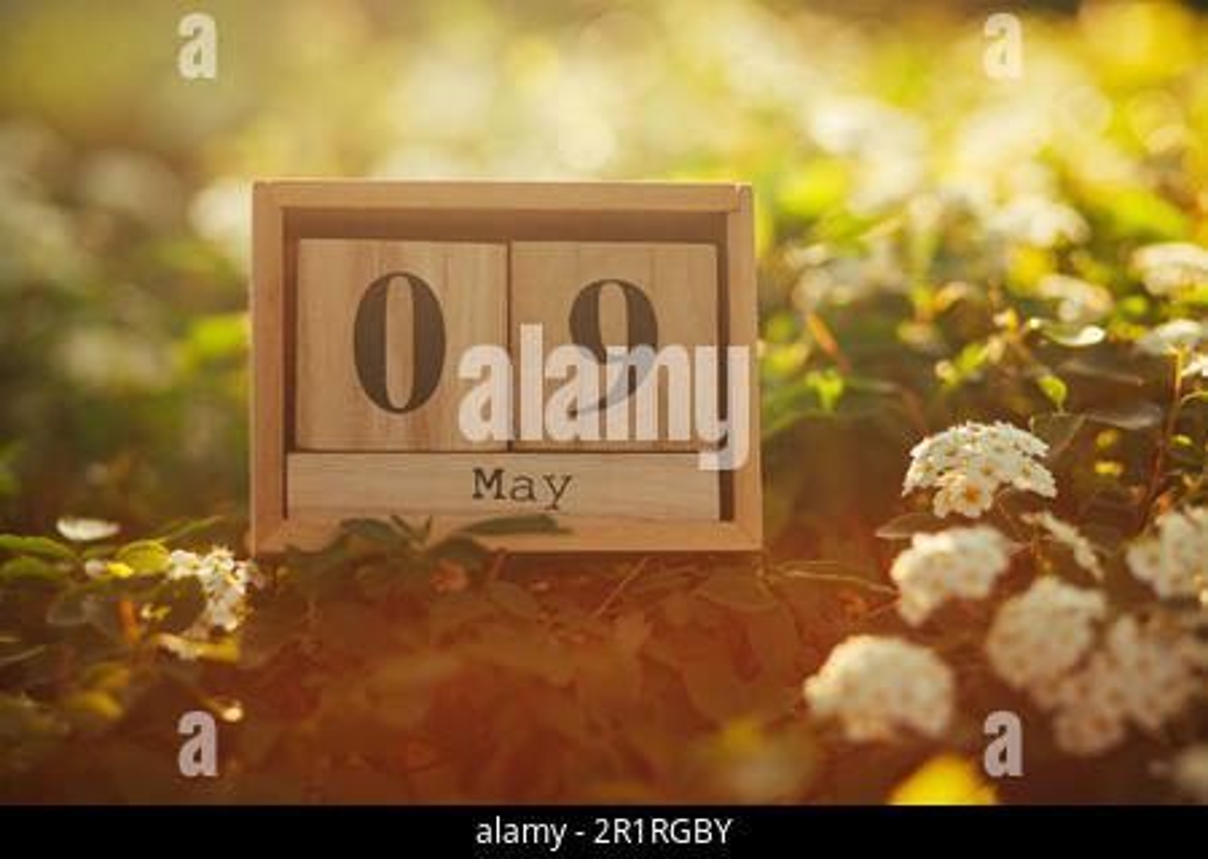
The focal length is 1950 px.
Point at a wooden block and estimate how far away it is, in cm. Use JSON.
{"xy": [503, 487], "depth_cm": 59.6}
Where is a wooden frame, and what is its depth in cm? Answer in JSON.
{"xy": [492, 224], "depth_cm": 61.8}
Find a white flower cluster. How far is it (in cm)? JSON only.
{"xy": [881, 688], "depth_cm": 49.9}
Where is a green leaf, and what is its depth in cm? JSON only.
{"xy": [514, 524], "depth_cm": 56.2}
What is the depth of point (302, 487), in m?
0.594
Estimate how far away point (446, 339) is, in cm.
60.1
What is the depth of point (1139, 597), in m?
0.532
